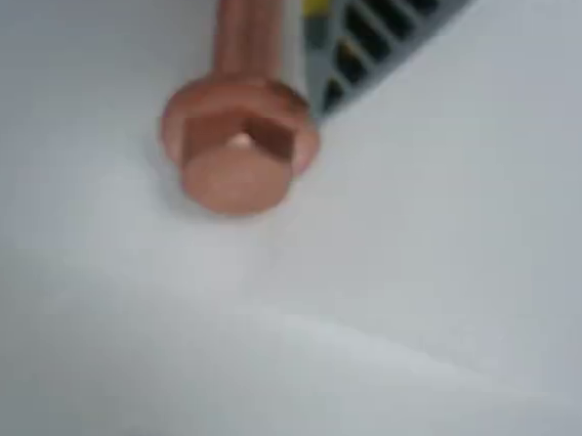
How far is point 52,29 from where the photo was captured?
0.381 feet

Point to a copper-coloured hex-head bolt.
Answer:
[238, 144]

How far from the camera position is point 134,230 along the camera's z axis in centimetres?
14.3

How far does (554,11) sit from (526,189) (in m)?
0.05

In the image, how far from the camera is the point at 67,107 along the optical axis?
12.5 cm

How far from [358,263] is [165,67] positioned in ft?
0.28

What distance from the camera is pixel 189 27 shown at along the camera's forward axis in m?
0.12

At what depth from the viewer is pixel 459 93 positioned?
13.6 centimetres

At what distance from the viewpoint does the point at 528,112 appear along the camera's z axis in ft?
0.46

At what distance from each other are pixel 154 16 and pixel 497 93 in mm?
98

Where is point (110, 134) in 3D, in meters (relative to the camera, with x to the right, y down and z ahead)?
(-0.051, -0.023, 0.129)

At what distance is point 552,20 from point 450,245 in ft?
0.24

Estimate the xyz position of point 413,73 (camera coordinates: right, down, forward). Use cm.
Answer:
(3.5, -4.1, 13.2)

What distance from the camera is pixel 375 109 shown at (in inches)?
5.33

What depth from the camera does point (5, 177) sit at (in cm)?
13.0
